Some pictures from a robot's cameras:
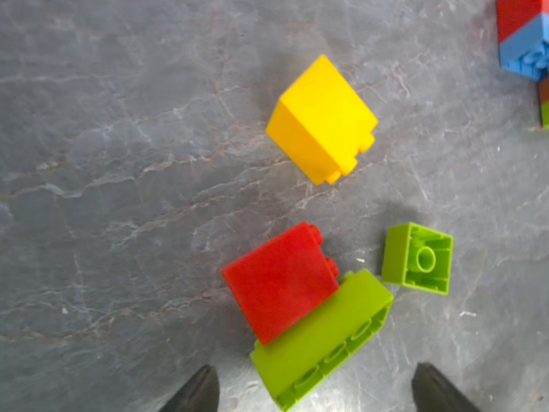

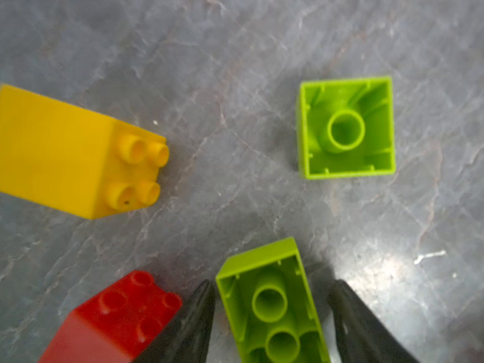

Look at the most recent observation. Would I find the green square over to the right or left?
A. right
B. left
A
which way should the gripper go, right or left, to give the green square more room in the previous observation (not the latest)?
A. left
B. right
A
